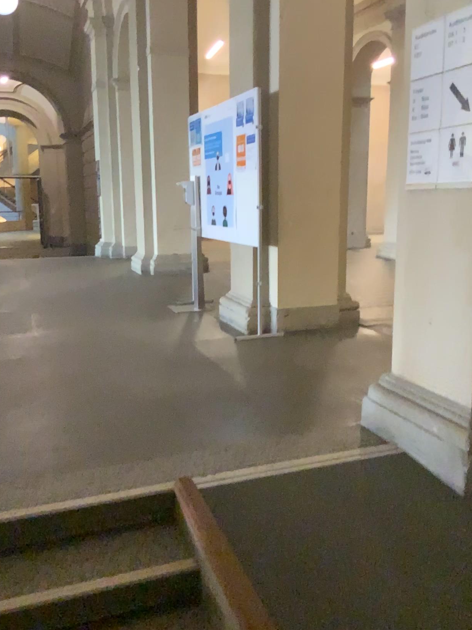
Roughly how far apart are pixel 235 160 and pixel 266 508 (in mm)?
3123

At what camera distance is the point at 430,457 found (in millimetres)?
2521

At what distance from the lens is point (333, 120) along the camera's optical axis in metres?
4.93

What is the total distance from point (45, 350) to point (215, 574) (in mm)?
3035

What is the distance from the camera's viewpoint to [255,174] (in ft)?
15.4

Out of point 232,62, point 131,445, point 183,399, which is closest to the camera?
point 131,445

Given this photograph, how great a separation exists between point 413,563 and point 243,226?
3240 mm

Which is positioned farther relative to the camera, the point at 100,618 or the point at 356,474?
the point at 356,474

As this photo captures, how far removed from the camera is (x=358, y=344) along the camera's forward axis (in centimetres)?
468

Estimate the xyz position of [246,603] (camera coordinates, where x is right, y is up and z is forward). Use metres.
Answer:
(0.03, -0.81, 1.73)

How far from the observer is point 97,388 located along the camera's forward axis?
3.69 m

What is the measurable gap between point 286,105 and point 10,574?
150 inches

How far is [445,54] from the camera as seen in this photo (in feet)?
7.84

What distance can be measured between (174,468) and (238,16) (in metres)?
3.72

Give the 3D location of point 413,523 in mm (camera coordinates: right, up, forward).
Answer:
(645, -754, 2225)

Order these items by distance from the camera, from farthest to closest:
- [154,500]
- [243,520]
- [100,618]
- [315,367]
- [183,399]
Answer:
1. [315,367]
2. [183,399]
3. [154,500]
4. [243,520]
5. [100,618]

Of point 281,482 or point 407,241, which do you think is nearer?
point 281,482

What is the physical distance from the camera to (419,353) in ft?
8.88

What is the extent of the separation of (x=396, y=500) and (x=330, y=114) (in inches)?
135

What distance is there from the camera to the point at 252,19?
4.69 metres

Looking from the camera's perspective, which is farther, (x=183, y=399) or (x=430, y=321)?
(x=183, y=399)

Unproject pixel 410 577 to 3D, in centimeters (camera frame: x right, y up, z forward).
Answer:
(55, -83, 194)

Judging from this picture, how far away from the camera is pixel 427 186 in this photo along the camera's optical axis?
2.57 m
